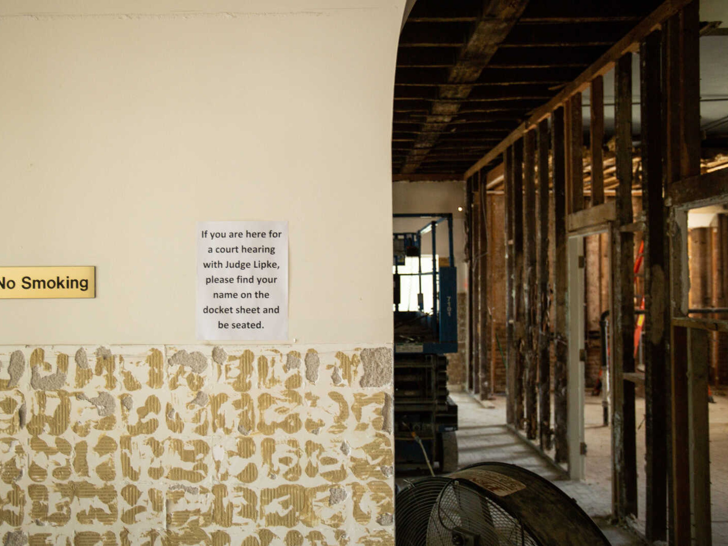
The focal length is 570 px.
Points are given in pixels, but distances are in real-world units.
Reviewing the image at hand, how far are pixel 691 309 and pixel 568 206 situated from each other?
1568mm

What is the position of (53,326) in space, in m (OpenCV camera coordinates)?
(-0.97, 0.17, 1.75)

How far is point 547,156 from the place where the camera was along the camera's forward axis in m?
5.78

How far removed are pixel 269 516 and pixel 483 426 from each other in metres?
5.77

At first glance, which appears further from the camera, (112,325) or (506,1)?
(506,1)

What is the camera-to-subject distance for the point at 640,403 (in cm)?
854

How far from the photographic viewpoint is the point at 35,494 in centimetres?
175

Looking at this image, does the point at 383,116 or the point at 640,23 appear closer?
the point at 383,116

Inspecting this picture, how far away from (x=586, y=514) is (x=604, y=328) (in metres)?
5.23

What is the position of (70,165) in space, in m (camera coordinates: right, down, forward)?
(-0.91, -0.33, 1.74)

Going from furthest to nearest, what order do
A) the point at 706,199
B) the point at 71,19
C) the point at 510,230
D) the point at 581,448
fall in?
1. the point at 510,230
2. the point at 581,448
3. the point at 706,199
4. the point at 71,19

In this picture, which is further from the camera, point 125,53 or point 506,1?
point 506,1

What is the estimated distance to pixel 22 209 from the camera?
5.74ft

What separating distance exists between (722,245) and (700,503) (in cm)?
777

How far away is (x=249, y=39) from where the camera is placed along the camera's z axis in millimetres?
1742

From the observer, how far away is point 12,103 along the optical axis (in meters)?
1.74

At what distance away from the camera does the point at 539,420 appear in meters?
5.88

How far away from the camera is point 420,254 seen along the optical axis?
866 centimetres

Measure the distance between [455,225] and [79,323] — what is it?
8.61 meters

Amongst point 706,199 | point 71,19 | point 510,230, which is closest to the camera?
point 71,19

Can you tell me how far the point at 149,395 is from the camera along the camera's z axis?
68.5 inches

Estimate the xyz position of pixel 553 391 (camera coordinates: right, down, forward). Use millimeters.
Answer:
(2135, 1344, 6513)

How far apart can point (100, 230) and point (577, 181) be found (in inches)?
170
